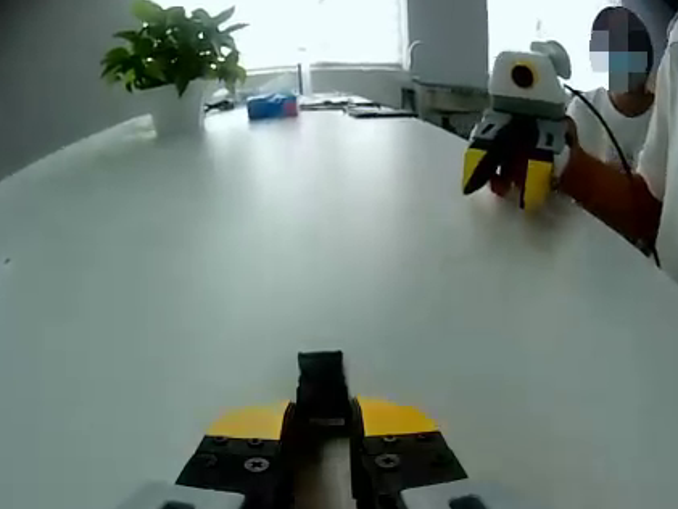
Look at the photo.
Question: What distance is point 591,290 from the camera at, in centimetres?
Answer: 19.0 cm

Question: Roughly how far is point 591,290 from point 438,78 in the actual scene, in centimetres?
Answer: 225.5 cm

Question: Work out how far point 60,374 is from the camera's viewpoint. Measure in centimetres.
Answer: 12.9 cm

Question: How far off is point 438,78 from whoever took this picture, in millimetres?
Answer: 2025 mm

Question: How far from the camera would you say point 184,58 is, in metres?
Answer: 0.614 m

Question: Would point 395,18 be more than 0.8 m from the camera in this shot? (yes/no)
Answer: yes

